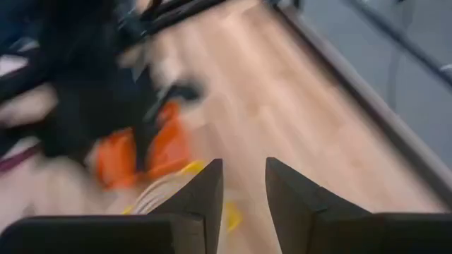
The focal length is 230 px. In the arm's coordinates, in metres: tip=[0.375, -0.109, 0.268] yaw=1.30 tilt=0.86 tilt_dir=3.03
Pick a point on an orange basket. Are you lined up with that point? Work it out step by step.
Orange basket: pixel (168, 154)
Where the gripper would land if lowered vertically: (263, 224)
Gap right in the picture ≈ -0.166 m
Gap up in the picture ≈ 0.122 m
Picture right, in the arm's axes = (cos(yaw), sin(yaw)) = (cos(1.30), sin(1.30)) = (0.267, 0.964)
Picture up, in the arm's axes = (-sin(yaw), cos(yaw)) = (-0.964, 0.267)
Move = gap right × picture right + gap up × picture up = -0.166 × (0.267, 0.964) + 0.122 × (-0.964, 0.267) = (-0.162, -0.127) m
New position = tip + move = (0.375, -0.109) + (-0.162, -0.127) = (0.213, -0.236) m
Length of the move = √((-0.162)² + (-0.127)²) = 0.206 m
Lined up (within 0.02 m)? 0.206 ≥ 0.02, so no
